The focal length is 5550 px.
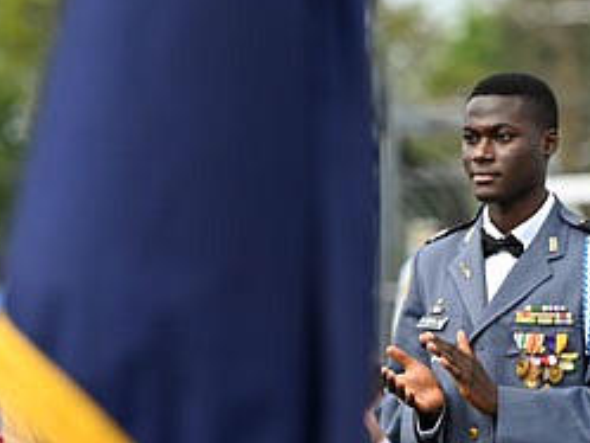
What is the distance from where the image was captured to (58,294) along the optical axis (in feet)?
21.9

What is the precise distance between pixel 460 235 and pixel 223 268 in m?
8.02

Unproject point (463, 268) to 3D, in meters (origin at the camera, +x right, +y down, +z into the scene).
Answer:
(0.43, 0.12, 14.29)

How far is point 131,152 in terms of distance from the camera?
667cm

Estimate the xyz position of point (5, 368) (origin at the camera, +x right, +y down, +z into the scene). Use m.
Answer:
(-0.35, 0.18, 6.67)

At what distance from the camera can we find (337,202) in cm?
693

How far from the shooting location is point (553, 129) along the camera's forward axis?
14163mm

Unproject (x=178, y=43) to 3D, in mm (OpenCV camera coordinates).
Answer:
(-141, -216, 6734)

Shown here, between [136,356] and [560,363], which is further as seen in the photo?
[560,363]

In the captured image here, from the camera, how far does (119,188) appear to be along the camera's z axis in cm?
666

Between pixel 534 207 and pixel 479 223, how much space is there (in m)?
0.26

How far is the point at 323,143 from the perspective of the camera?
275 inches

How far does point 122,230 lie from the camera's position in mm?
6637

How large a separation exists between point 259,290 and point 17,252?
324 millimetres

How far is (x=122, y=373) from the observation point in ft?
21.6

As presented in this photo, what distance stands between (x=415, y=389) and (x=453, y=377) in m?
0.11

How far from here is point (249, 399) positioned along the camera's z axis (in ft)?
21.9

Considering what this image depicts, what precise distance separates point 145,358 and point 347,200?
0.48 m

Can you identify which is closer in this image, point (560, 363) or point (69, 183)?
point (69, 183)

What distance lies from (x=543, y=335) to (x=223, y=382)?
736 cm

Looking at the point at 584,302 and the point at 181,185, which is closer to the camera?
the point at 181,185
